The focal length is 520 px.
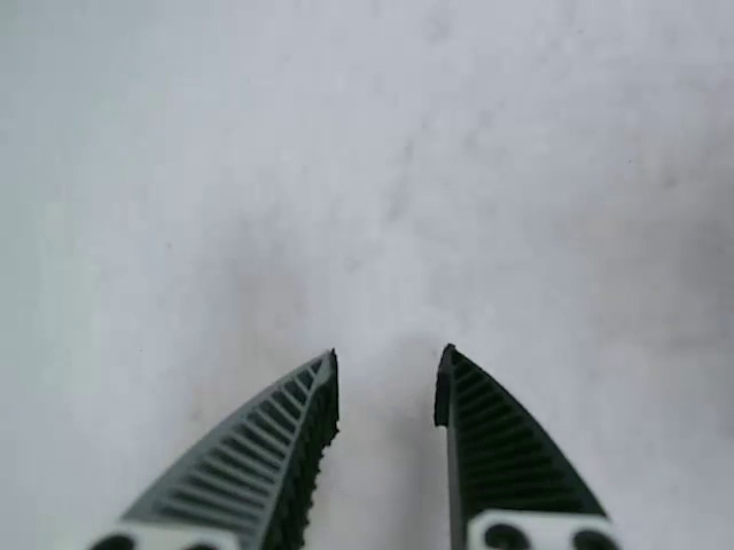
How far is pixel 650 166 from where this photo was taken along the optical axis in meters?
0.128

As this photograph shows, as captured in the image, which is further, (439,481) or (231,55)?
(231,55)

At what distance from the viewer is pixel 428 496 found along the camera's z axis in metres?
0.131

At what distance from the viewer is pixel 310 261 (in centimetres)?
16.0

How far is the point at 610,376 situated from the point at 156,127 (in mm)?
180

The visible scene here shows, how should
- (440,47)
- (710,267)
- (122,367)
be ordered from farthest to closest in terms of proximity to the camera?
(122,367), (440,47), (710,267)

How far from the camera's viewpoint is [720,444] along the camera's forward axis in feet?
0.361

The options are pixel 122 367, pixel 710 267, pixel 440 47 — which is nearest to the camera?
pixel 710 267

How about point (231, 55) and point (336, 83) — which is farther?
point (231, 55)

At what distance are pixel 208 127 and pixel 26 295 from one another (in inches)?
4.00

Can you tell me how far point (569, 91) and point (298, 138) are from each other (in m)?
0.084

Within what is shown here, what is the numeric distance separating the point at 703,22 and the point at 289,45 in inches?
4.98

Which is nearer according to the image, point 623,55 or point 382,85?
point 623,55

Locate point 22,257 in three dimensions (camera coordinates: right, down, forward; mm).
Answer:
(-143, -8, 216)

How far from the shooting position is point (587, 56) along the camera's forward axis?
141 millimetres

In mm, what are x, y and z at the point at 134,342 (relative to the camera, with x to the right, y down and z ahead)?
(-81, 23, 181)

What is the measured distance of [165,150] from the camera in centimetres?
19.7

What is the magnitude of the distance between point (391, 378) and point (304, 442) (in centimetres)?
4.7

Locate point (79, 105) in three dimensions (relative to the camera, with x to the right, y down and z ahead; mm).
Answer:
(-124, -73, 224)

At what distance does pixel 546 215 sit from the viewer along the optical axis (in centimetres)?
13.5

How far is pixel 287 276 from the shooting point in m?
0.163

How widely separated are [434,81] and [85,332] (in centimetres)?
15.1

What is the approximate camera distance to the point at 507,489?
0.083 metres
